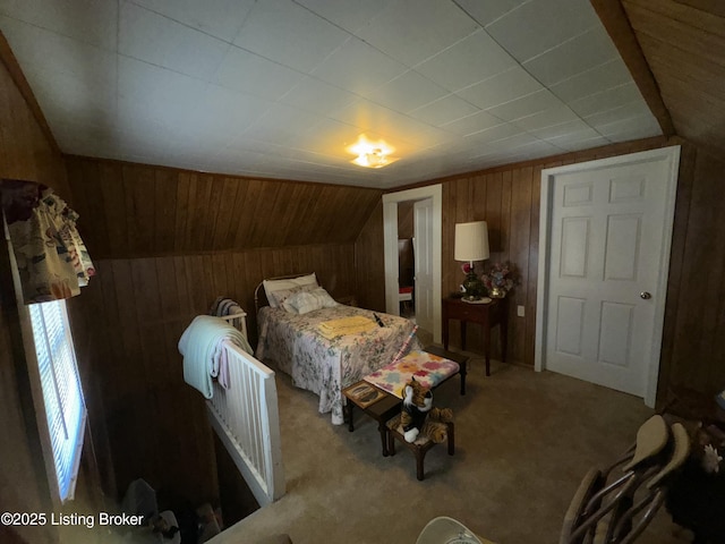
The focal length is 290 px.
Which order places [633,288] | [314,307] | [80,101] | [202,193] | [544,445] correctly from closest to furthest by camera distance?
[80,101] < [544,445] < [633,288] < [202,193] < [314,307]

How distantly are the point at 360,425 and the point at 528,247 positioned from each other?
238cm

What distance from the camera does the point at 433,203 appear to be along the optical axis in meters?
3.75

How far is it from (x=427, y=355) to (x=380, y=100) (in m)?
2.05

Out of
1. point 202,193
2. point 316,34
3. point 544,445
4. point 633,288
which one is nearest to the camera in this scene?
point 316,34

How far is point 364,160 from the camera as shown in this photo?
2.36 m

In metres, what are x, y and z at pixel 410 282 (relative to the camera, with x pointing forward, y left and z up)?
(5.96, -0.98, -0.22)

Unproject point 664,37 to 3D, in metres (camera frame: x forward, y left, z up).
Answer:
(1.02, -1.05, 0.81)

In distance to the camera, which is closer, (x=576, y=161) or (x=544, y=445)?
(x=544, y=445)

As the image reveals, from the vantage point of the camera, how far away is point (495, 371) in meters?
3.11

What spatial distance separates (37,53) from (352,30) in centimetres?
117

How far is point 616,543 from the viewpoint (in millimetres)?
768

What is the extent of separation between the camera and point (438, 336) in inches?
153

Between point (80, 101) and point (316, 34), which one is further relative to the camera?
point (80, 101)

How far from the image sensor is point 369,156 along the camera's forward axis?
7.72 ft

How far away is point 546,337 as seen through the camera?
3.07 metres

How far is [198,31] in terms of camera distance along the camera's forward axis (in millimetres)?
1001

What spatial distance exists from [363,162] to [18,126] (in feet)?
6.17

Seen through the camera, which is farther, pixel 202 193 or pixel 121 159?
pixel 202 193

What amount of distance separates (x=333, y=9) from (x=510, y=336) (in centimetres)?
330

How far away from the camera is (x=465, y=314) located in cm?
309

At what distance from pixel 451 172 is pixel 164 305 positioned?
359 cm

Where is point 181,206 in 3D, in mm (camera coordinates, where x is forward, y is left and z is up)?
(2967, 1835, 662)
